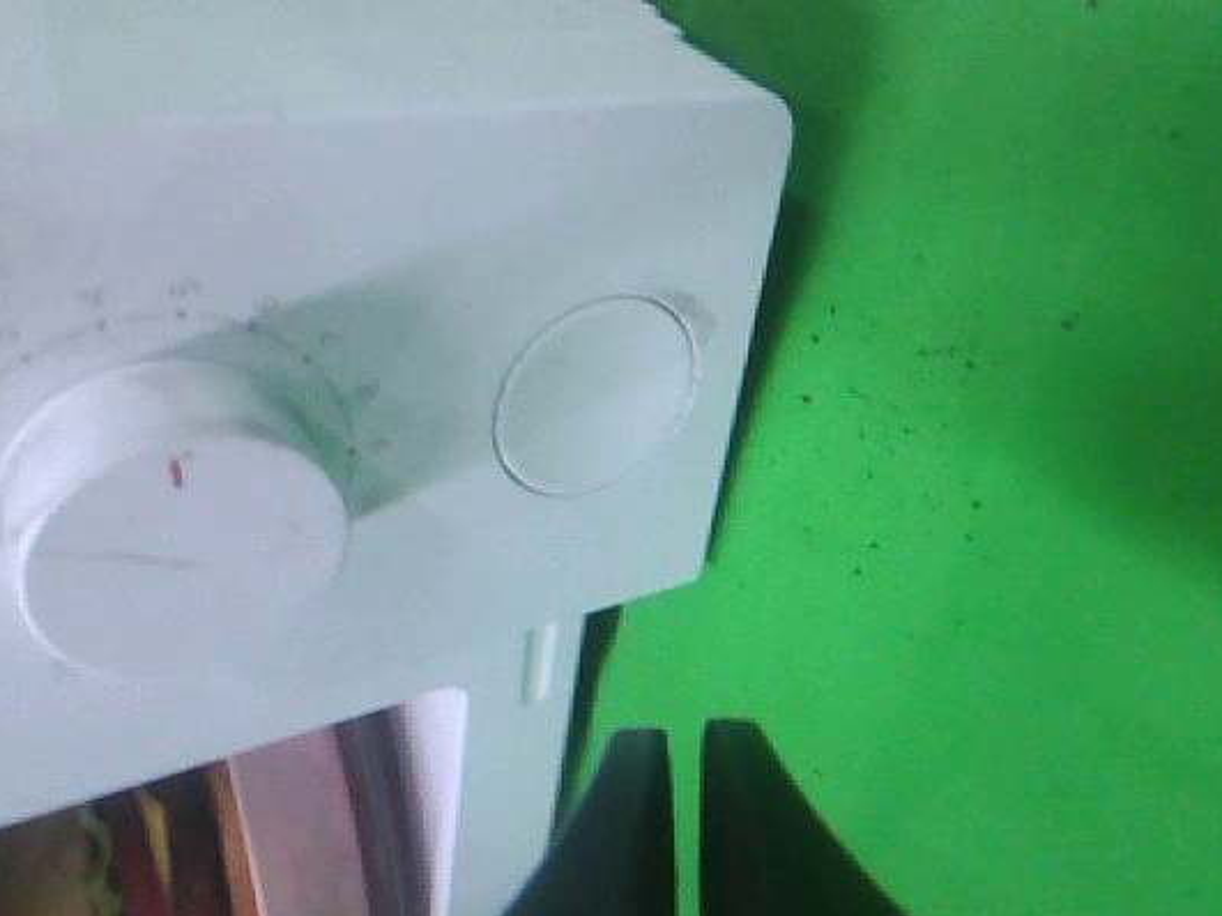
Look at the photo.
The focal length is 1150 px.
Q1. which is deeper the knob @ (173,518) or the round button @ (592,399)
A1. The round button

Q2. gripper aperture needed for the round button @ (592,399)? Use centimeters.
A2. About 3 centimeters

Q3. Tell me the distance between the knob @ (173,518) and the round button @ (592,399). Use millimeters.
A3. About 62 millimeters

